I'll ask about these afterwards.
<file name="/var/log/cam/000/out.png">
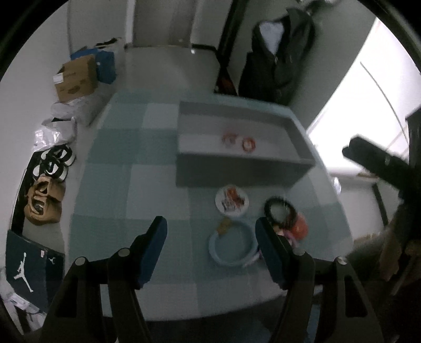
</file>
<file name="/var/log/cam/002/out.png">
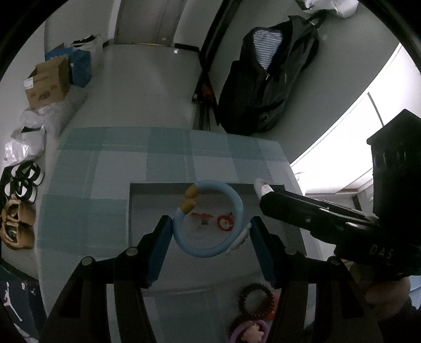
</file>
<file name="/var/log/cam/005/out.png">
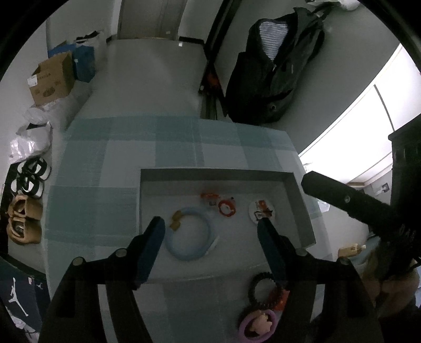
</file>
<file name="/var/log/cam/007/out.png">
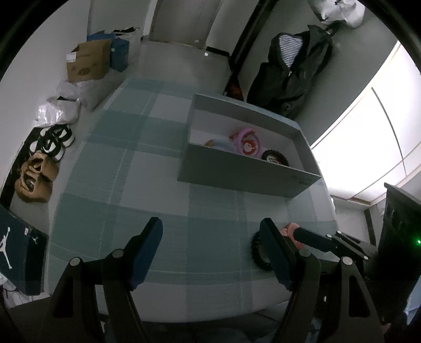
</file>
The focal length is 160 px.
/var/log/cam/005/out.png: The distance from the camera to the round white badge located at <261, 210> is 8.4 inches.
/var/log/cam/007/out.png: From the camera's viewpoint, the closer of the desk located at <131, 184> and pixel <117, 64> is the desk located at <131, 184>.
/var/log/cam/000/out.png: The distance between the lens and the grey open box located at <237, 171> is 7.1 inches.
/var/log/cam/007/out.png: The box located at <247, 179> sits 7.2 inches from the camera.
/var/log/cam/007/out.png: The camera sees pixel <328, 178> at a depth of 24.7 inches.
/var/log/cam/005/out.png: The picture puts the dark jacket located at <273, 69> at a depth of 13.4 inches.
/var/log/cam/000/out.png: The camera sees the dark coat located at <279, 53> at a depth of 14.6 inches.
